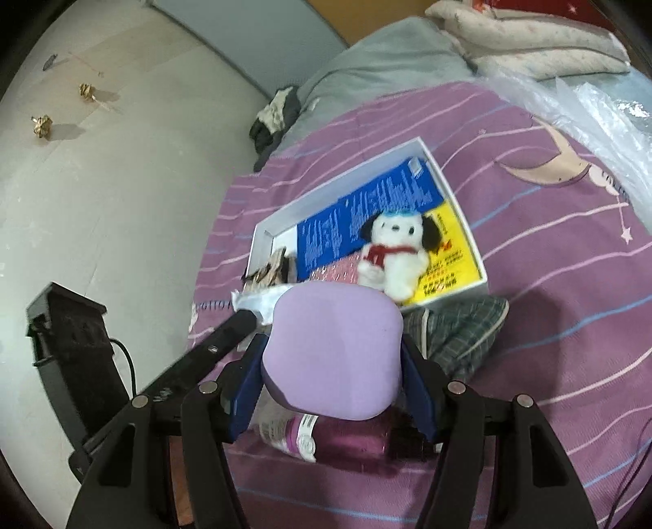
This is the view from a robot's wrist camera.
| shallower of the spot at <166, 306> and the spot at <370, 390> | the spot at <370, 390> |
| sensor-to-spot at <143, 386> distance | 15.0 inches |
| nearer to lens (the spot at <187, 321> / the spot at <355, 125>) | the spot at <355, 125> |
